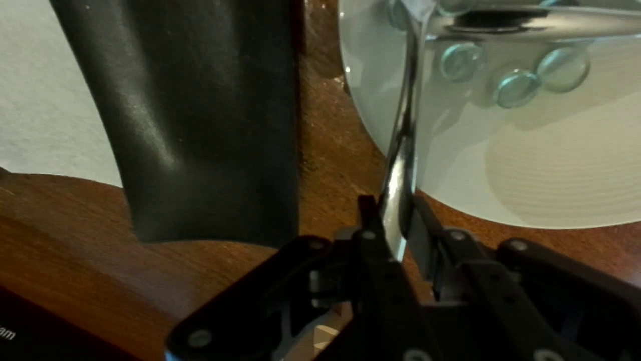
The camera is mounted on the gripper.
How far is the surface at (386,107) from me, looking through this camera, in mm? About 180 millimeters
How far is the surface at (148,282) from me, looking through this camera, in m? About 0.323 meters
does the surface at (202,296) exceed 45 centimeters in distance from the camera No
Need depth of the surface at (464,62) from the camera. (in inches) About 6.6 inches
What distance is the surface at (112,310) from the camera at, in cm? About 35.9 centimeters
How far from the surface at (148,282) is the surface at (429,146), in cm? About 26.9 centimeters
